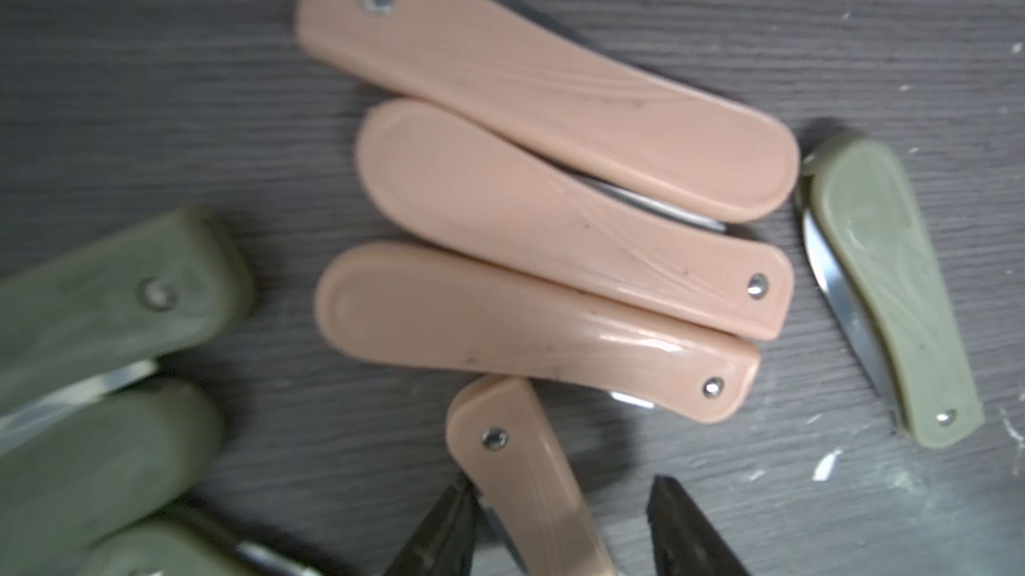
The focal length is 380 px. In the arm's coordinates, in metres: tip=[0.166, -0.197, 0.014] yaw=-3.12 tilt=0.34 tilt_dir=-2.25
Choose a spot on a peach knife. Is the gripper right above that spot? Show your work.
Peach knife: pixel (513, 447)
Where the gripper would land: (557, 501)
Gap right in the image: about -0.012 m
Gap up in the image: about 0.019 m
Image right, in the arm's axes = (cos(yaw), sin(yaw)) = (cos(-3.12), sin(-3.12)) = (-1.000, -0.022)
Image up, in the arm's axes = (-sin(yaw), cos(yaw)) = (0.022, -1.000)
Move = gap right * image right + gap up * image up = -0.012 * (-1.000, -0.022) + 0.019 * (0.022, -1.000) = (0.012, -0.019) m
New position = tip + move = (0.166, -0.197) + (0.012, -0.019) = (0.178, -0.216) m
Length of the move = sqrt(0.012^2 + (-0.019)^2) = 0.022 m
Lined up (within 0.02 m)? 0.022 >= 0.02, so no
